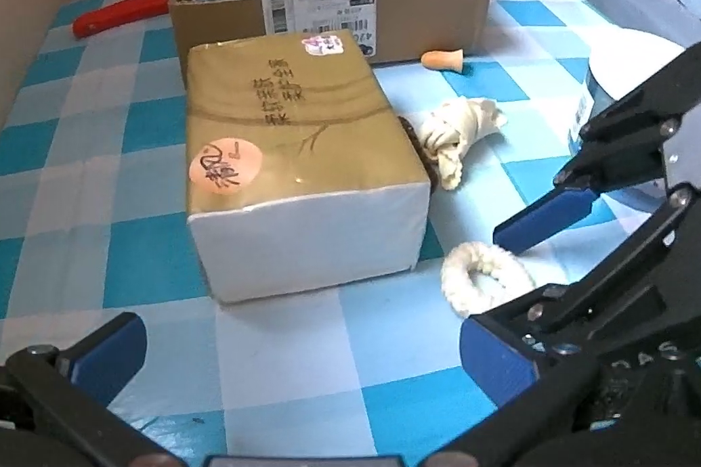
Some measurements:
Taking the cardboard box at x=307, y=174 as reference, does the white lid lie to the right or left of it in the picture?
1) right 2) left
1) right
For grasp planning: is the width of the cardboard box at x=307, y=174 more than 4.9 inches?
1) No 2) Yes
1) No
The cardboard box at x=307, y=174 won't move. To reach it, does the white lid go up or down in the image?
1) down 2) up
1) down
